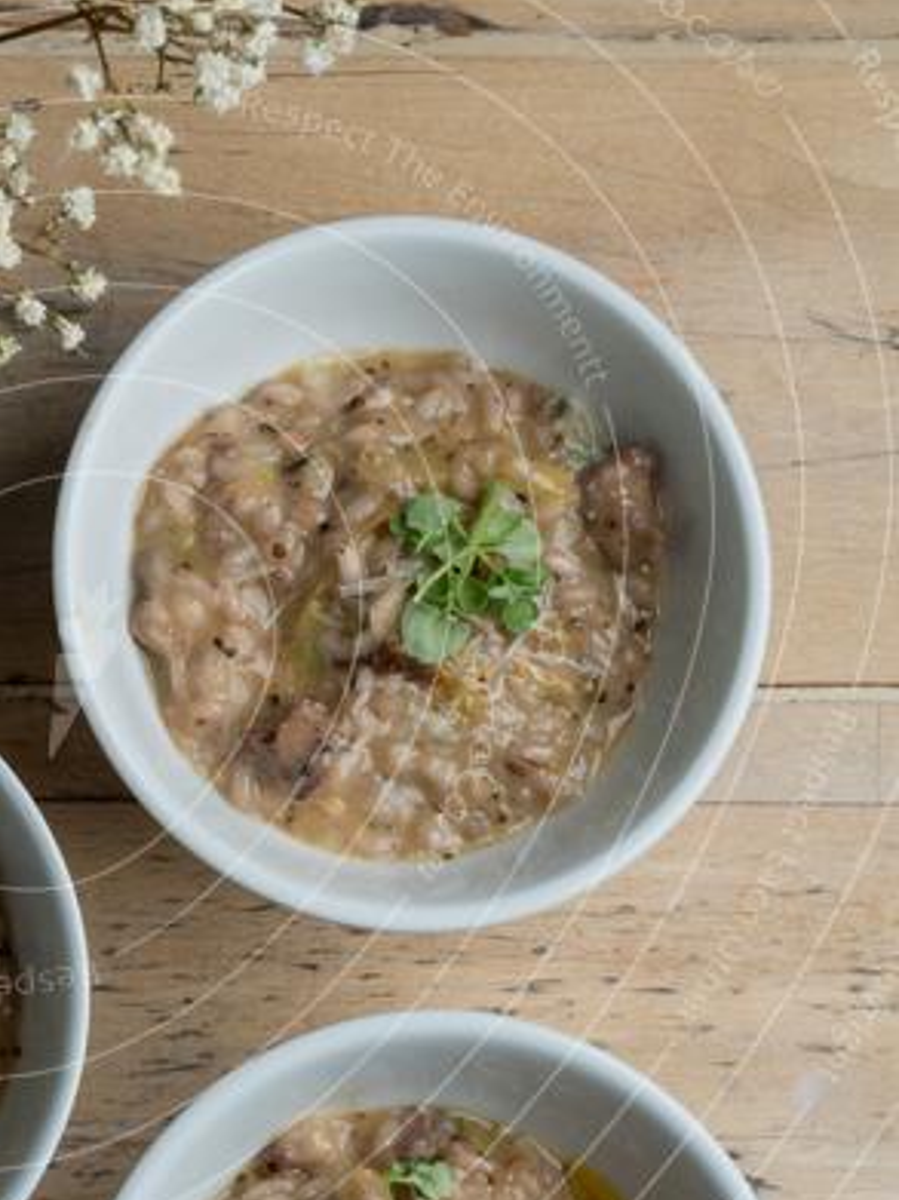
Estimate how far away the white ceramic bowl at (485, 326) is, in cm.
92.5
